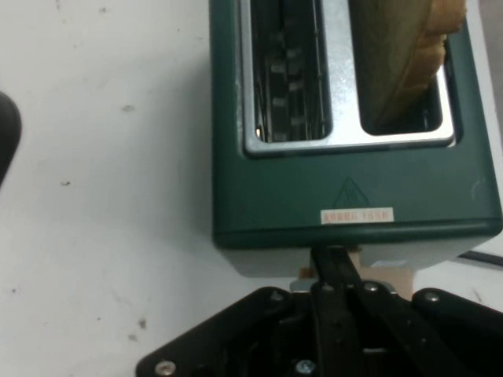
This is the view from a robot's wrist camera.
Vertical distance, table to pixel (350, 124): 16.3 cm
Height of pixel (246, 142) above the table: 16.2 cm
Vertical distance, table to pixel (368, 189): 16.4 cm
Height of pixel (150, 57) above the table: 0.0 cm
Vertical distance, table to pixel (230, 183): 16.0 cm
